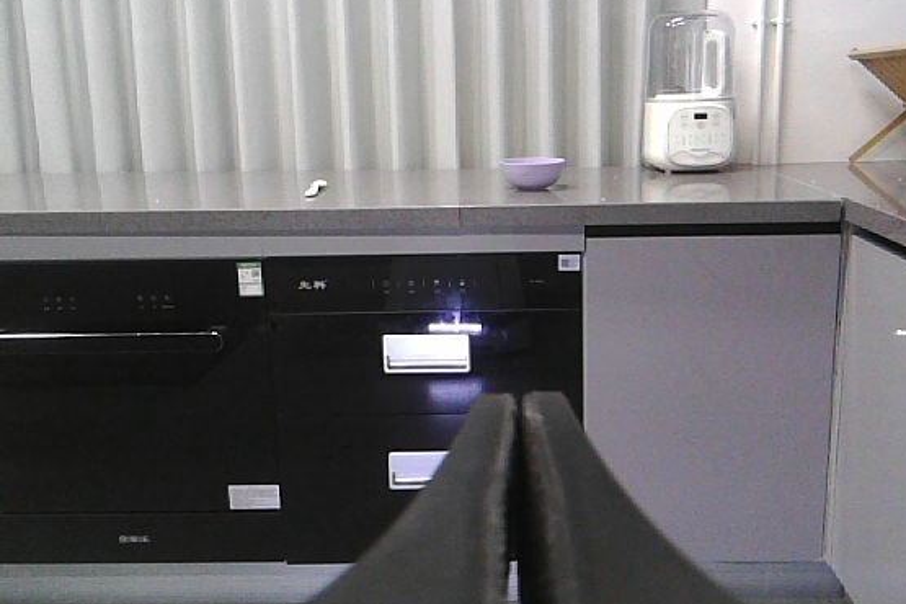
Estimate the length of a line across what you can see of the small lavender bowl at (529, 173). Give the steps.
Real size ≈ 11.0 cm
Opposite edges: (505, 173), (560, 173)
Apparent size = 560 - 505 = 55 px
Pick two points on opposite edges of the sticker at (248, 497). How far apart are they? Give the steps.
Real size ≈ 9.8 cm
Opposite edges: (229, 497), (279, 497)
Apparent size = 279 - 229 = 50 px
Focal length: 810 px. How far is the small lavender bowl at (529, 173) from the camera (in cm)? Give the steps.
Distance from the camera = focal length × real size / apparent size = 810 × 11.0 / 55 = 162.0 cm
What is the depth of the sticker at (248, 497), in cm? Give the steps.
Distance from the camera = focal length × real size / apparent size = 810 × 9.8 / 50 = 158.8 cm
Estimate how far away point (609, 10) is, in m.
2.015
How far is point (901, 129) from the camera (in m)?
2.030
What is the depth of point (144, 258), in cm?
148.4
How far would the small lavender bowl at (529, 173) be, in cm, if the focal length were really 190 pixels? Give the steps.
Distance from the camera = focal length × real size / apparent size = 190 × 11.0 / 55 = 38.0 cm
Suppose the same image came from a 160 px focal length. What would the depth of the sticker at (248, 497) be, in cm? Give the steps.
Distance from the camera = focal length × real size / apparent size = 160 × 9.8 / 50 = 31.4 cm
